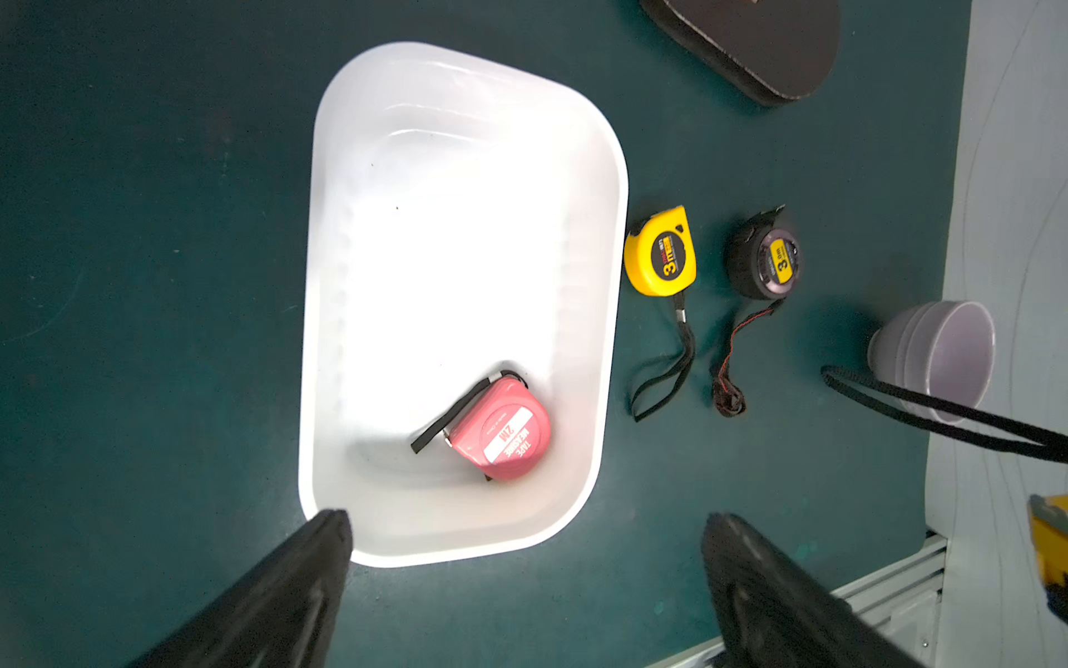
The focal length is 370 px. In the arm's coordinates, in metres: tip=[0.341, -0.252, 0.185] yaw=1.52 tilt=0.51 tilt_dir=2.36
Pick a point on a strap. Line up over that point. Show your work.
Strap: at (484, 383)
Spot straight below the gripper: (441, 382)
Gap right in the picture ≈ 0.029 m
Gap up in the picture ≈ -0.002 m
Picture right, in the arm's axes = (cos(yaw), sin(yaw)) = (cos(1.52), sin(1.52)) = (0.051, 0.999)
Picture up, in the arm's axes = (-sin(yaw), cos(yaw)) = (-0.999, 0.051)
Move = gap right × picture right + gap up × picture up = 0.029 × (0.051, 0.999) + (-0.002) × (-0.999, 0.051) = (0.003, 0.029) m
New position = tip + move = (0.341, -0.252) + (0.003, 0.029) = (0.344, -0.223) m
Length of the move = √(0.003² + 0.029²) = 0.029 m
Lined up to begin with (within 0.02 m)? 0.029 ≥ 0.02, so no
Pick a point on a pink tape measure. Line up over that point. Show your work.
Pink tape measure: at (502, 432)
Spot straight below the gripper: (441, 382)
Gap right in the picture ≈ 0.038 m
Gap up in the picture ≈ -0.031 m
Picture right, in the arm's axes = (cos(yaw), sin(yaw)) = (cos(1.52), sin(1.52)) = (0.051, 0.999)
Picture up, in the arm's axes = (-sin(yaw), cos(yaw)) = (-0.999, 0.051)
Move = gap right × picture right + gap up × picture up = 0.038 × (0.051, 0.999) + (-0.031) × (-0.999, 0.051) = (0.033, 0.036) m
New position = tip + move = (0.341, -0.252) + (0.033, 0.036) = (0.374, -0.216) m
Length of the move = √(0.033² + 0.036²) = 0.049 m
Lined up to begin with (within 0.02 m)? 0.049 ≥ 0.02, so no
